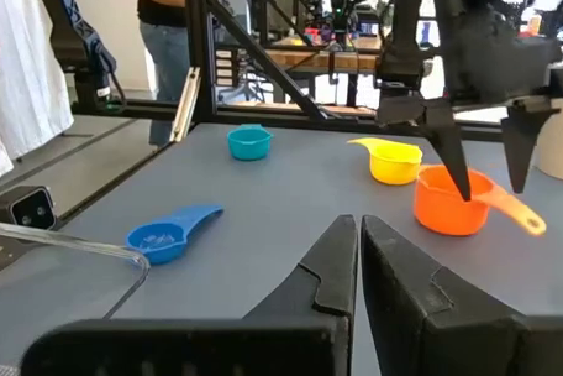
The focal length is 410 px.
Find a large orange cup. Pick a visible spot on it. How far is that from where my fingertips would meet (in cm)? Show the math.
Where the fingertips would meet: pixel (369, 246), depth ≈ 10.9 cm
Large orange cup: pixel (451, 215), depth ≈ 42.4 cm
Forward = object depth − fingertip depth = 42.4 − 10.9 = 31.5 cm
Right of the fingertips ≈ 11.6 cm
Down from the fingertips ≈ 2.2 cm
Distance = √(forward² + right² + down²) = √(31.5² + 11.6² + 2.2²) = 33.6 cm
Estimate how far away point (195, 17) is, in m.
0.723
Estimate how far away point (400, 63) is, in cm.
66.3
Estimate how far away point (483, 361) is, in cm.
4.6
